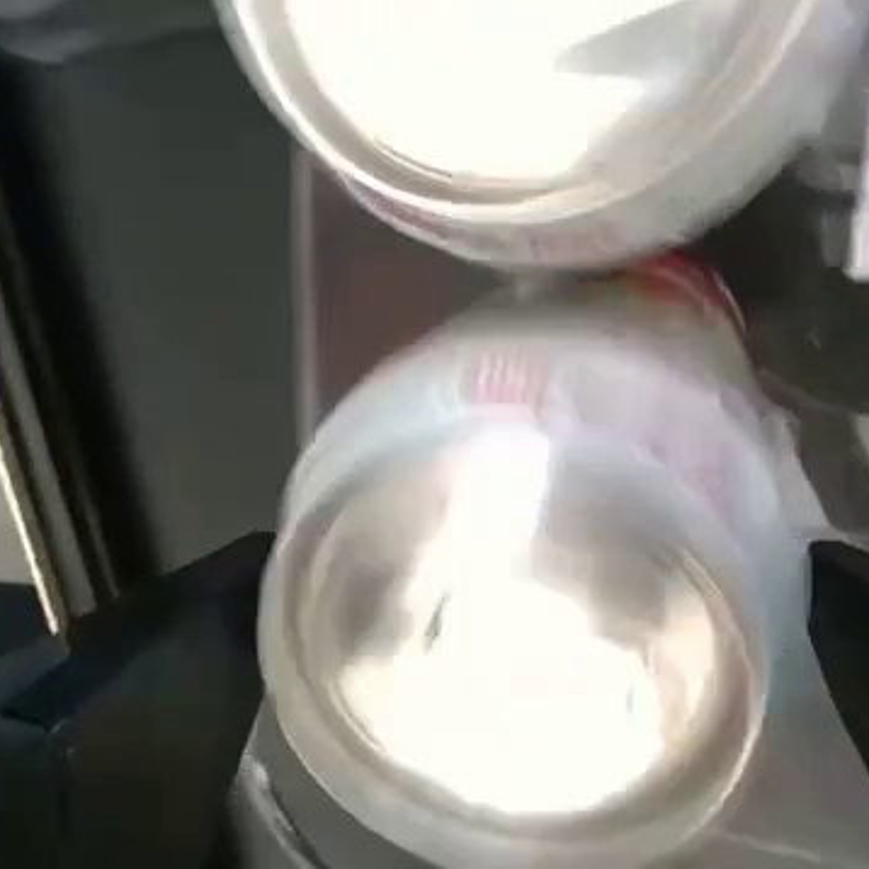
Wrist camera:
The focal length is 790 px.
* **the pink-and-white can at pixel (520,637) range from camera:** 82 mm
